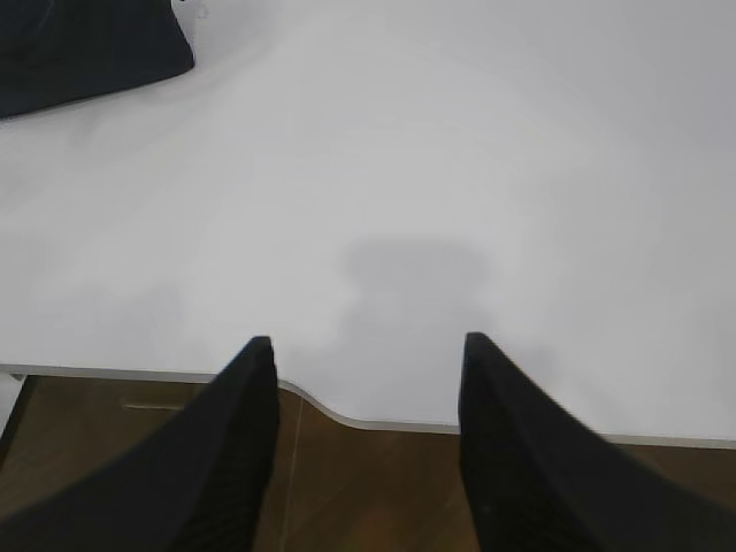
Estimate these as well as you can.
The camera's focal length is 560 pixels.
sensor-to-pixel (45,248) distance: 42 cm
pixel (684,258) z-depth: 41 cm
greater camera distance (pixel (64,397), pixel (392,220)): pixel (64,397)
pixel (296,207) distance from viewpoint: 44 cm
